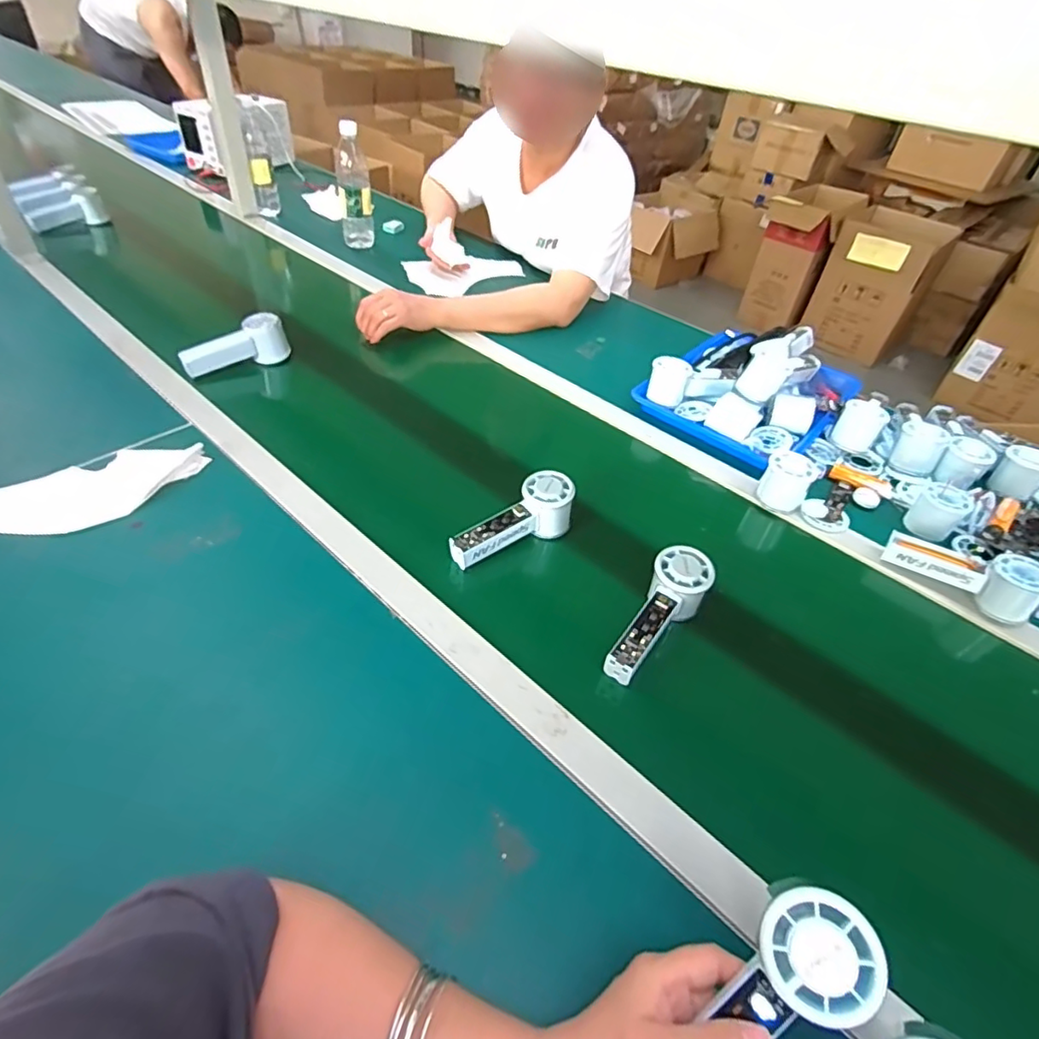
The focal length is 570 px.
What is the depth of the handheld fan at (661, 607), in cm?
56.3
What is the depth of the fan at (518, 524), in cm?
64.2
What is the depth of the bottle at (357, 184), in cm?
120.5
